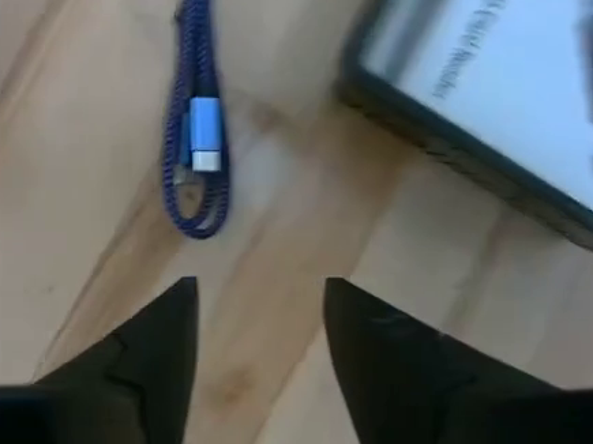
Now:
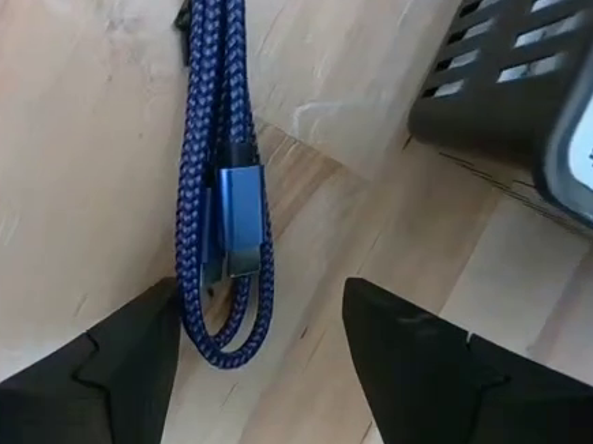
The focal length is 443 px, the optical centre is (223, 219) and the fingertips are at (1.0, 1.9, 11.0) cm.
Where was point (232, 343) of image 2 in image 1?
[203, 224]
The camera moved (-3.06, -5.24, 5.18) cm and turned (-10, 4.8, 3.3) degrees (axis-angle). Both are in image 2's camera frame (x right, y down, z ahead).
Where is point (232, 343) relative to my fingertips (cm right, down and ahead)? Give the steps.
In image 1: (203, 224)
Lens distortion: small
Corrected for the turn = (203, 224) rotated by (10, -4.8, -3.3) degrees = (163, 148)
Parallax in y = 148 - 343 = -195 px
Pixels from centre = 148 - 219 = -71 px
Depth = (focal length * move down - pixels from centre * move ahead) / parallax = (443 * (-5.24) - (-71) * 5.18) / (-195) = (-2321.32 - (-367.78)) / (-195) = -1953.54 / (-195) = 10.0 cm
Right of the camera = (x - centre x) * depth / focal length = (232 - 223) * 10.0 / 443 = 0.2 cm
Down from the camera = (y - centre y) * depth / focal length = (343 - 219) * 10.0 / 443 = 2.8 cm
From the fingertips = (right, down, depth) - fingertips = (0.2, 2.8, 10.0) - (1.0, 1.9, 11.0) = (-0.8, 0.9, -1.0) cm
If I closed now, would that point be between the fingertips? yes
